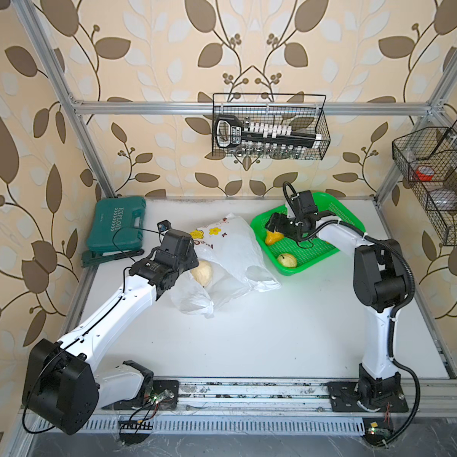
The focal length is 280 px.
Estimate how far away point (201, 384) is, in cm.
78.6
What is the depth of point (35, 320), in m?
0.80
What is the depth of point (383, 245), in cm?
59.0
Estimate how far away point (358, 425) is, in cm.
71.7
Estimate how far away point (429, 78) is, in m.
0.88
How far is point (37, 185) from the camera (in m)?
0.81
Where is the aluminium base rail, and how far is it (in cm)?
(202, 407), 74.4 cm
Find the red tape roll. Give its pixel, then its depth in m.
(425, 173), 0.827 m
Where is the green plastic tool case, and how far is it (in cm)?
(117, 225), 108.2 cm
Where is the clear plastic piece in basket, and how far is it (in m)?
(443, 197), 0.814 m
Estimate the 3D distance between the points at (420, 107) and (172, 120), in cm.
83.7
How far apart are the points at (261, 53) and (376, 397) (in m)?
0.96
